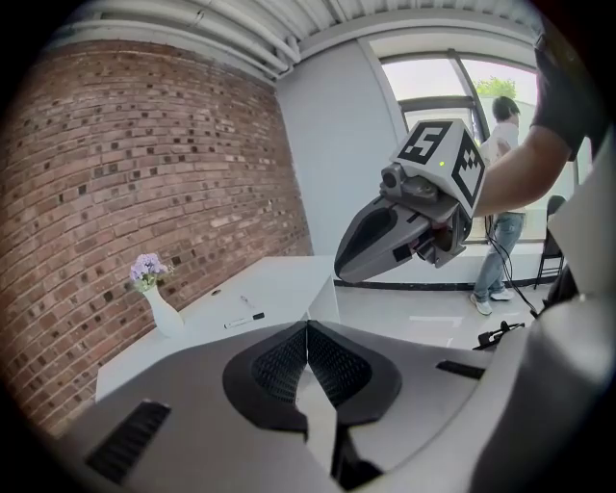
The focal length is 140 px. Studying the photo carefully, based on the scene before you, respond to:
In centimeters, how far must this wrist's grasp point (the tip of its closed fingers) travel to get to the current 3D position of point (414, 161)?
16.6

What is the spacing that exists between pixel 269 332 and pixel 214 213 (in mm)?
960

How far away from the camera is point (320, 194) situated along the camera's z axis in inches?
61.76

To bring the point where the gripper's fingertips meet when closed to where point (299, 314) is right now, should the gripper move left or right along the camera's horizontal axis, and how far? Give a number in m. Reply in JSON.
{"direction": "left", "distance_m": 0.042}

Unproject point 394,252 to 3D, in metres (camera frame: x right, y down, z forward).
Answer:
(0.082, 0.008, 0.130)

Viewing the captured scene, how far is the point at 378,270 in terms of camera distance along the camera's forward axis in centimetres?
14.3

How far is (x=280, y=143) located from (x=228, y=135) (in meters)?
0.642

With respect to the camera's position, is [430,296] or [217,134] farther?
[430,296]

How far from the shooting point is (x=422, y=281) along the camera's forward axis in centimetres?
127.4

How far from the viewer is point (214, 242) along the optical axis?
2.643 feet

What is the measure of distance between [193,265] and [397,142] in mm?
1837

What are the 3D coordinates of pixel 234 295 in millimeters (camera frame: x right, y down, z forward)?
(-379, 256, 662)

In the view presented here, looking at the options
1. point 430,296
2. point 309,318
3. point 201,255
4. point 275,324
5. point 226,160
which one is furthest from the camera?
point 430,296

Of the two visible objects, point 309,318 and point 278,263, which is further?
point 278,263

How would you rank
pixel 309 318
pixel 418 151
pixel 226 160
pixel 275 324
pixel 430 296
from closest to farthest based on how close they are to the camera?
pixel 418 151, pixel 275 324, pixel 309 318, pixel 226 160, pixel 430 296

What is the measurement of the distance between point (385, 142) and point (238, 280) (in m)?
1.661

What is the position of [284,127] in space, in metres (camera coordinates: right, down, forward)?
(-0.298, -1.369, 1.423)

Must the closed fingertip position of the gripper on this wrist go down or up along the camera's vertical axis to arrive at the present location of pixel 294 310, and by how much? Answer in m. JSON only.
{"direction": "down", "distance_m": 0.183}

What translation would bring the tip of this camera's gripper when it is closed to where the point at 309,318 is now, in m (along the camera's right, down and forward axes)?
(-0.010, 0.283, 0.509)

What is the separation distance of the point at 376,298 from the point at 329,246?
795 mm

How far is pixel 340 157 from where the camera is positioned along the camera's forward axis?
1.337 metres

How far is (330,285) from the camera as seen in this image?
2.958 ft

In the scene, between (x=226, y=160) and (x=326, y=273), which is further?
(x=226, y=160)

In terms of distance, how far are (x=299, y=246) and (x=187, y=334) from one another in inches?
50.74

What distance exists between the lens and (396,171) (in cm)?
13.3

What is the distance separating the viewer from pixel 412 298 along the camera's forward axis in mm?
1242

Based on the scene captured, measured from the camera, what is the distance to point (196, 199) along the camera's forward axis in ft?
2.334
